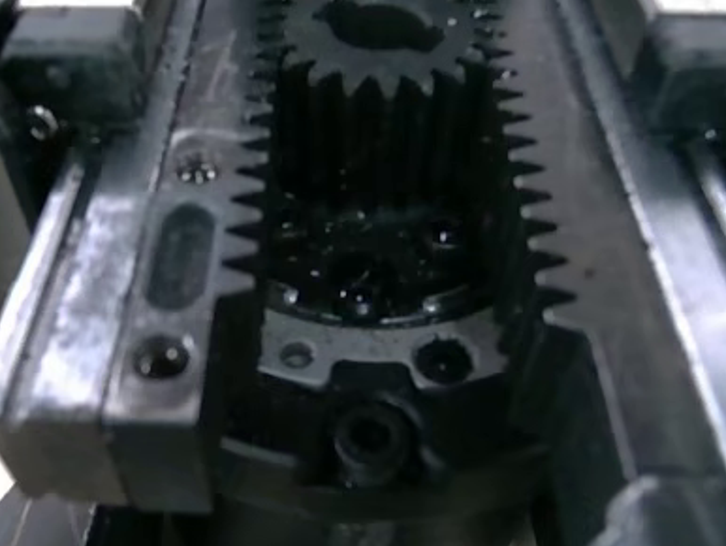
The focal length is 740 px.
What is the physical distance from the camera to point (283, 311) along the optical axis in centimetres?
6.2

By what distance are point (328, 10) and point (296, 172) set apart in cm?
1.5

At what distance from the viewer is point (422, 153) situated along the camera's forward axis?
0.065m

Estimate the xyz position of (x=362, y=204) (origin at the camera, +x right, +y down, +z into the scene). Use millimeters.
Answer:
(0, -6, 68)

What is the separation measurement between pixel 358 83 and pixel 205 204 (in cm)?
2.0

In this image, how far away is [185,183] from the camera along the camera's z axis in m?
0.051

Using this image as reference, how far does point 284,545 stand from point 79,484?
0.028m

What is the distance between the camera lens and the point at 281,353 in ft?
0.193

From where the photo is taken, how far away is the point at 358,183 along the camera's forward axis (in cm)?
6.7

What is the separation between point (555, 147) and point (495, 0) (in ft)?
0.052

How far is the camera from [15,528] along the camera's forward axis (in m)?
0.061

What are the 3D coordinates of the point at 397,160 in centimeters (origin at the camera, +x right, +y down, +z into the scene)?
(0.3, -1.0, 6.6)

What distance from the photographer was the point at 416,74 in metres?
0.063

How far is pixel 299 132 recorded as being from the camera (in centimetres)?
6.6

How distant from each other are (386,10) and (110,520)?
5.2cm

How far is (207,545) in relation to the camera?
0.080m

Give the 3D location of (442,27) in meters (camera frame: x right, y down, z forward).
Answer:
(0.007, -0.021, 0.066)

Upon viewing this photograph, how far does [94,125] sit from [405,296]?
28mm
